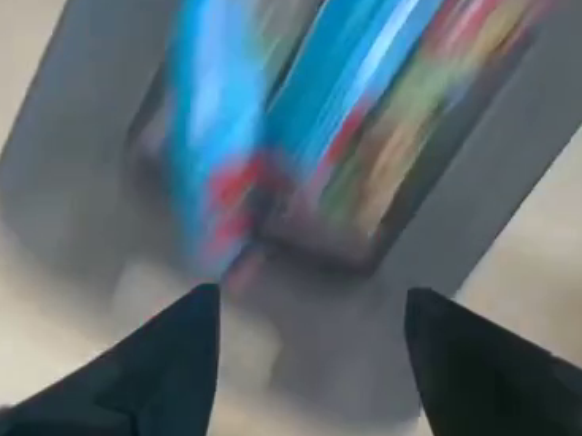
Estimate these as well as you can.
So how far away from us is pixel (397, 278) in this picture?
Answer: 22.7 centimeters or so.
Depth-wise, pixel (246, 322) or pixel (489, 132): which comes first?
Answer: Should be pixel (489, 132).
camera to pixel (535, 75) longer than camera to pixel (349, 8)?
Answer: Yes.
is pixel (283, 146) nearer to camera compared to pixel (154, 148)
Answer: Yes.
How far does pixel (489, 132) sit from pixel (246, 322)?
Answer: They're about 13.3 centimeters apart.
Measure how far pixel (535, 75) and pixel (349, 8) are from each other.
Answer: Somewhere around 7.8 centimeters.
